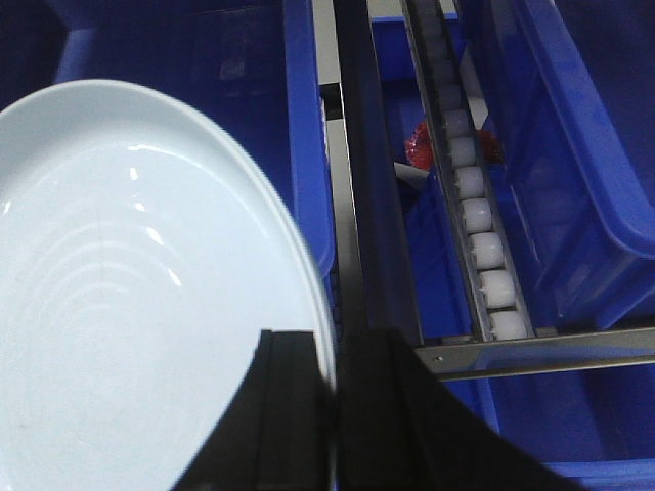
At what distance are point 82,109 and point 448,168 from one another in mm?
383

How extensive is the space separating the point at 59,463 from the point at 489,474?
141mm

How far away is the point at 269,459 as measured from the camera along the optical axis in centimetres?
7.3

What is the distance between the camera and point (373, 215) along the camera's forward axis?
1.417 feet

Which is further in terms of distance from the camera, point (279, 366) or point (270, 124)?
point (270, 124)

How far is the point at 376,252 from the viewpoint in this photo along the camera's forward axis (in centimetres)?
41.5

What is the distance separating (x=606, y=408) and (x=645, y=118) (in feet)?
1.715

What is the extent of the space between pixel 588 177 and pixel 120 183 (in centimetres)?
22.3

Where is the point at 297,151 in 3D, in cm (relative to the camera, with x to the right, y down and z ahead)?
(-1.6, -4.1, 27.5)

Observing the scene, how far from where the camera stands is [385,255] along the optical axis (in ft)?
1.353

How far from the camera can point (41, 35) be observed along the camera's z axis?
2.022ft

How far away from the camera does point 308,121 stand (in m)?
0.285

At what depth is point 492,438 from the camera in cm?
7.3

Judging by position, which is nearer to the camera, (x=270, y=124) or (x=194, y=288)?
(x=194, y=288)

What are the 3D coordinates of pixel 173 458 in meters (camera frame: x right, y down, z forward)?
(-0.043, 0.065, 0.142)

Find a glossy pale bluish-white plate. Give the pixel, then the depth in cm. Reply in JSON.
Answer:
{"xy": [134, 308], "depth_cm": 15.3}

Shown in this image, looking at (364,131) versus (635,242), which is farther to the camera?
(364,131)

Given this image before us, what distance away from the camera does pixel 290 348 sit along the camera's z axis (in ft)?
0.325
